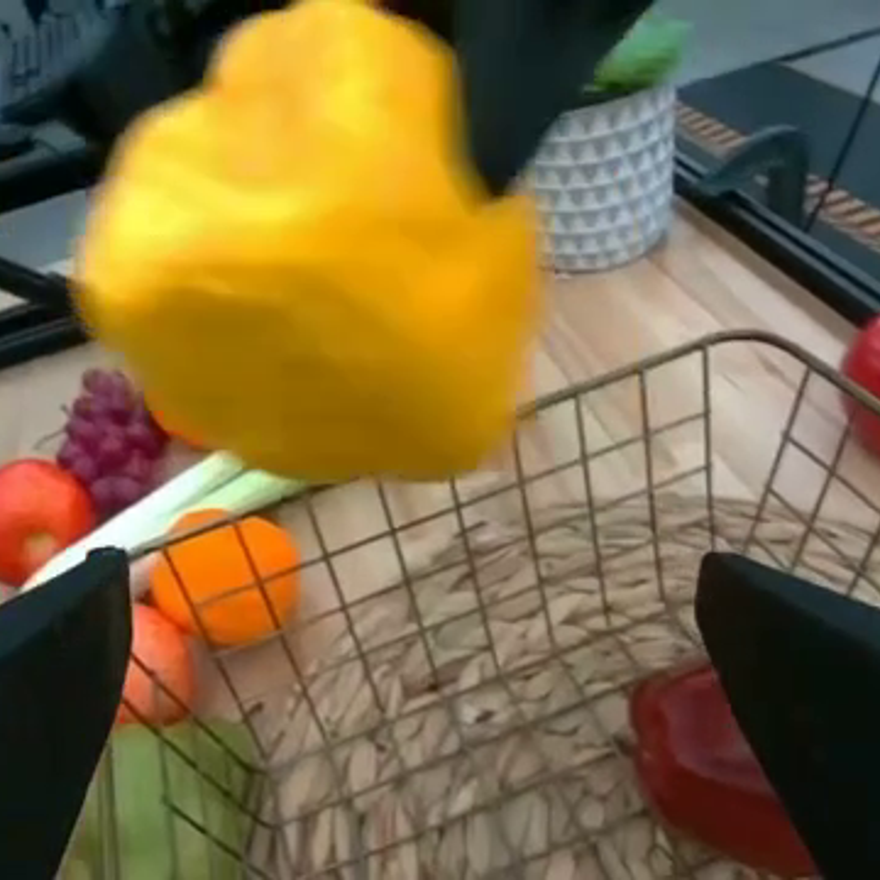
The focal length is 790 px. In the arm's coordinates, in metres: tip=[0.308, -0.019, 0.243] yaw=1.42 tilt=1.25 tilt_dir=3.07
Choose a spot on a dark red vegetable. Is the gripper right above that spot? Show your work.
Dark red vegetable: at (710, 793)
Spot straight below the gripper: below the picture
Error right in the picture ≈ 0.068 m
Error up in the picture ≈ 0.054 m
Picture right, in the arm's axes = (cos(yaw), sin(yaw)) = (cos(1.42), sin(1.42)) = (0.150, 0.989)
Picture up, in the arm's axes = (-sin(yaw), cos(yaw)) = (-0.989, 0.150)
Move = error right * picture right + error up * picture up = 0.068 * (0.150, 0.989) + 0.054 * (-0.989, 0.150) = (-0.043, 0.075) m
Target = tip + move = (0.308, -0.019) + (-0.043, 0.075) = (0.265, 0.056) m
Distance to move = sqrt((-0.043)^2 + 0.075^2) = 0.086 m
Lined up (within 0.02 m)? 0.086 >= 0.02, so no
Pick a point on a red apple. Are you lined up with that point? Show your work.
Red apple: at (30, 517)
Spot straight below the gripper: below the picture
Error right in the picture ≈ -0.236 m
Error up in the picture ≈ 0.241 m
Picture right, in the arm's axes = (cos(yaw), sin(yaw)) = (cos(1.42), sin(1.42)) = (0.150, 0.989)
Picture up, in the arm's axes = (-sin(yaw), cos(yaw)) = (-0.989, 0.150)
Move = error right * picture right + error up * picture up = -0.236 * (0.150, 0.989) + 0.241 * (-0.989, 0.150) = (-0.274, -0.197) m
Target = tip + move = (0.308, -0.019) + (-0.274, -0.197) = (0.034, -0.216) m
Distance to move = sqrt((-0.274)^2 + (-0.197)^2) = 0.337 m
Lined up (within 0.02 m)? 0.337 >= 0.02, so no
